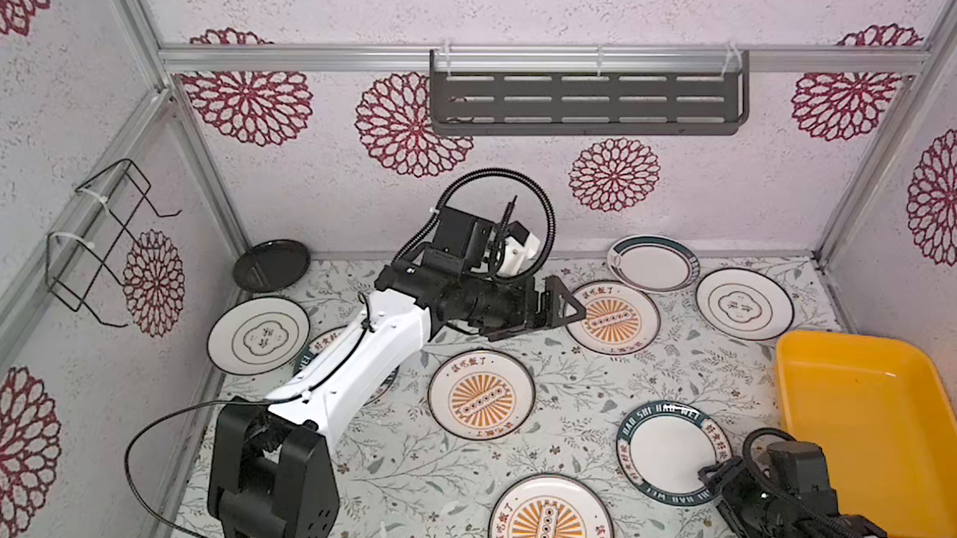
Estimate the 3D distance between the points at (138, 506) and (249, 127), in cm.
76.4
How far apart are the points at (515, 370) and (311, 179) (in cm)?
52.5
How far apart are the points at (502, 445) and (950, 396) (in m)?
0.701
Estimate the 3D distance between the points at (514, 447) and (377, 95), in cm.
62.2
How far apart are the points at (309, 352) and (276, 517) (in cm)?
61.9
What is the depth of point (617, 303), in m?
1.165
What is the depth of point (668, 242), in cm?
126.3
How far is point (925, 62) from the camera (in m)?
0.956
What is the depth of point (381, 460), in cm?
96.0
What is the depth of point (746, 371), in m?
1.066
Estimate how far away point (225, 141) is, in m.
1.078
